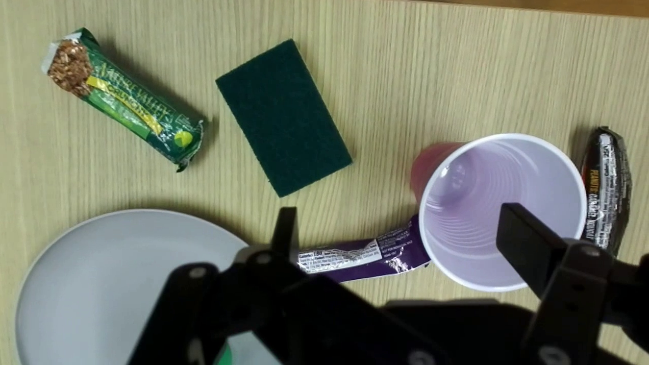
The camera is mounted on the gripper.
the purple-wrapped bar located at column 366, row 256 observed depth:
31.3 cm.
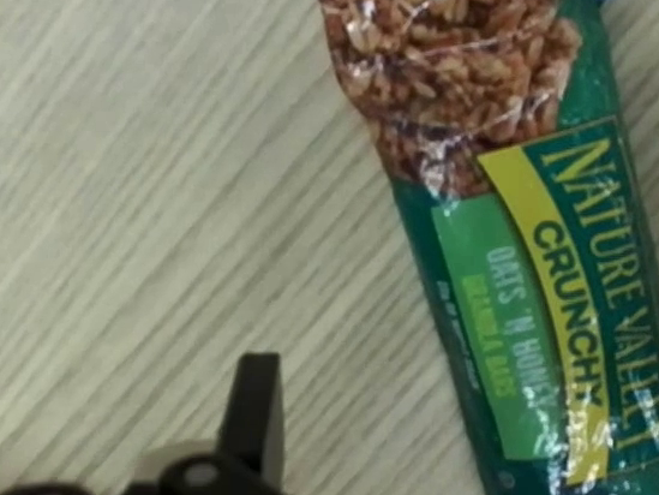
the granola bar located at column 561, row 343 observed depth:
16.0 cm.
